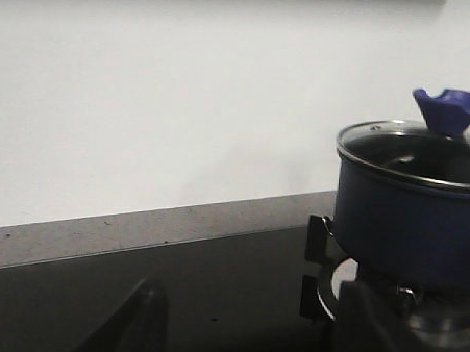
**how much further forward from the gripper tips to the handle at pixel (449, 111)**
27.0 cm.

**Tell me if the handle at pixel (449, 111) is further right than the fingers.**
Yes.

